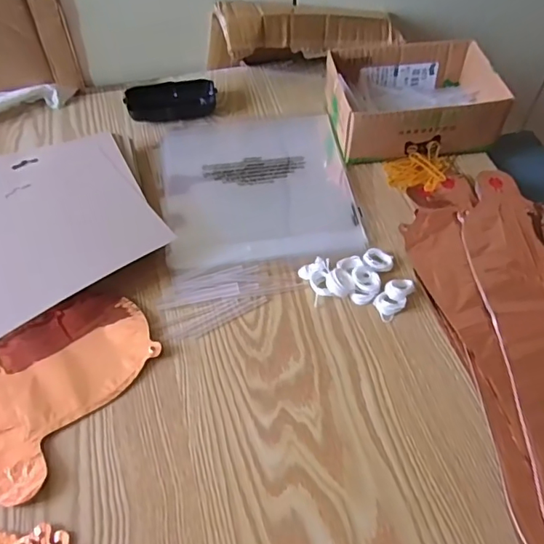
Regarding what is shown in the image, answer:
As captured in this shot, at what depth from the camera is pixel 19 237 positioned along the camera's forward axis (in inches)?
20.07

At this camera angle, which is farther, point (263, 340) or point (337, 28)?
point (337, 28)

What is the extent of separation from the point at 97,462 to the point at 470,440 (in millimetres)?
299

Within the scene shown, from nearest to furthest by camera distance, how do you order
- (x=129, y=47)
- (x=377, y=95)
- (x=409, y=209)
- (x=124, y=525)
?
(x=124, y=525)
(x=409, y=209)
(x=377, y=95)
(x=129, y=47)

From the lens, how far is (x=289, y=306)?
493mm

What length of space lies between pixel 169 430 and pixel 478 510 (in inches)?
9.75

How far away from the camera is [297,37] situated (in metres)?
0.672

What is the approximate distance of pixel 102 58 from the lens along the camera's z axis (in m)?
0.682

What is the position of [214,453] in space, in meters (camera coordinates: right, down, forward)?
(-0.046, 0.145, 0.414)

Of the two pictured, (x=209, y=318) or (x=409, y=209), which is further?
(x=409, y=209)

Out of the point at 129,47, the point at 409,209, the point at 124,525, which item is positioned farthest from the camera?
the point at 129,47

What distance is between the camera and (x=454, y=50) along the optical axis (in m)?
0.638

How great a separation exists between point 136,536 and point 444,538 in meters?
0.225

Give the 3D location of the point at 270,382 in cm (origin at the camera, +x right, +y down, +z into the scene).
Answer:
(-0.1, 9.6, 44.8)

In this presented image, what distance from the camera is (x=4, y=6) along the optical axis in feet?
1.951

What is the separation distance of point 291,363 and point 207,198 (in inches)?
8.43

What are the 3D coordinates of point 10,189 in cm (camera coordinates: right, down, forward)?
(-27.4, -8.6, 54.2)

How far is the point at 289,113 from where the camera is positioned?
671 millimetres

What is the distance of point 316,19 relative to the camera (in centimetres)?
67.4

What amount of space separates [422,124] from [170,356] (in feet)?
1.200

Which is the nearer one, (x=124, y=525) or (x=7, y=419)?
(x=124, y=525)

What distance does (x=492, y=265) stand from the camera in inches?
20.07

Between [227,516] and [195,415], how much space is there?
83 mm
